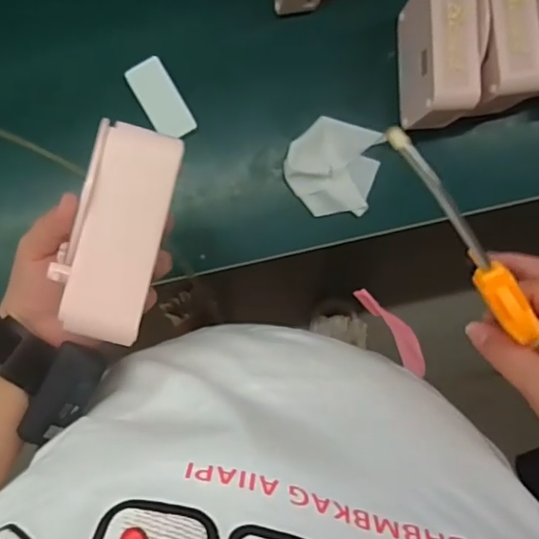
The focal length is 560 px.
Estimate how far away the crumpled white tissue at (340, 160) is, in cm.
60.4
